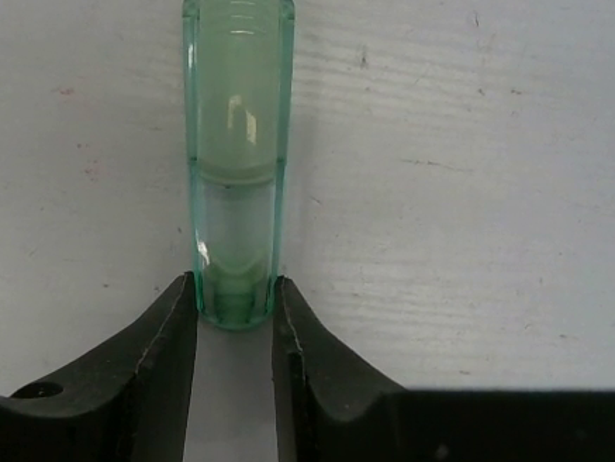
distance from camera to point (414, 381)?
Close to 0.160 metres.
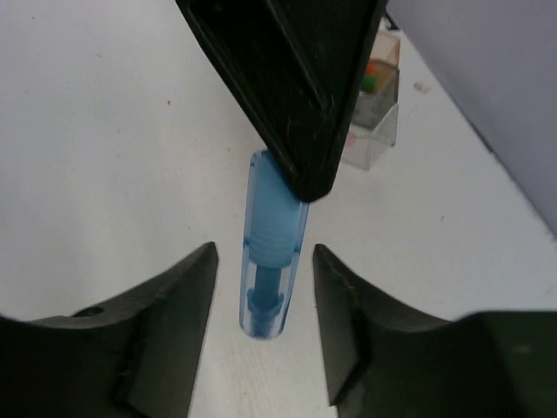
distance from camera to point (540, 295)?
Close to 0.458 metres.
